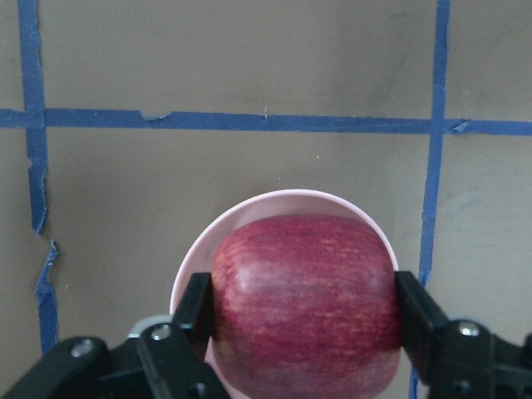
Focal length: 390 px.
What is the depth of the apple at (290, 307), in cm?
13.9
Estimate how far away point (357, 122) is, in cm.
24.7
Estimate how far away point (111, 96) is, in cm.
21.3
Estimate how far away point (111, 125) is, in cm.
21.5
